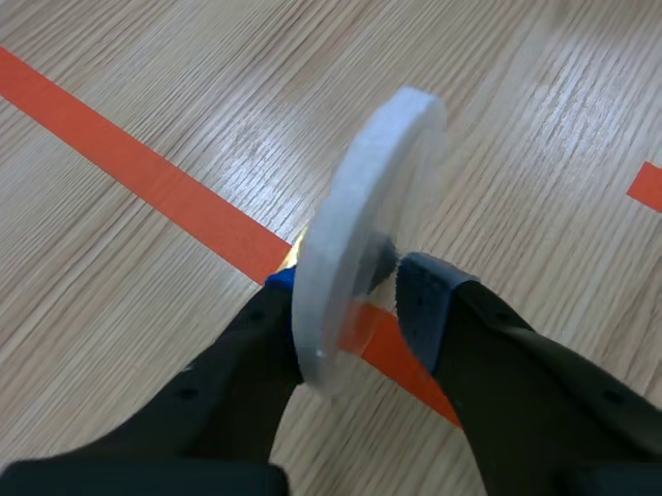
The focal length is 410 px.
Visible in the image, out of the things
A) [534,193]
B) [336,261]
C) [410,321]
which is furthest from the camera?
[534,193]

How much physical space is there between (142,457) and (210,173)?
0.442 feet

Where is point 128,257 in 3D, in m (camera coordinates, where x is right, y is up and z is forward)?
(-0.085, -0.001, 0.167)

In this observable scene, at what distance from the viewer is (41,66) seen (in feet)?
0.651

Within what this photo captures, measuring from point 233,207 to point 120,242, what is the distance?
0.162 ft

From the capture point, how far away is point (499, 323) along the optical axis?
0.321 feet

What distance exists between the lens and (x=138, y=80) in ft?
0.633

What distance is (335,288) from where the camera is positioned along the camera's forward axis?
3.64 inches

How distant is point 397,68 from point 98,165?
0.142m

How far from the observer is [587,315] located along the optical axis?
150 millimetres

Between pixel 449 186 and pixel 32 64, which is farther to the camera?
pixel 32 64

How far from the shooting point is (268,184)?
17.3 centimetres

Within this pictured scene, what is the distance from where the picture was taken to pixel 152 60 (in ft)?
0.642

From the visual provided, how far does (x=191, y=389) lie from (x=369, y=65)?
0.164 metres

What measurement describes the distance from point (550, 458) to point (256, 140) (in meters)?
0.156

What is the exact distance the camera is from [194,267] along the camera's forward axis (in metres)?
0.164

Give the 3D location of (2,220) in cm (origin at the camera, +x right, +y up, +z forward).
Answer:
(-14.4, 1.5, 17.5)

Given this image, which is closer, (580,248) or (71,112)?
(580,248)

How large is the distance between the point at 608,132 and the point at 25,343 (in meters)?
0.254

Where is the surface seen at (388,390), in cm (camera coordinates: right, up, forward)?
(2.0, -4.9, 14.6)

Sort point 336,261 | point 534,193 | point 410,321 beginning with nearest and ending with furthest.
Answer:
1. point 336,261
2. point 410,321
3. point 534,193

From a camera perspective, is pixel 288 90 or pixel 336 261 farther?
pixel 288 90

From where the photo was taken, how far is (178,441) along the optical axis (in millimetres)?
66
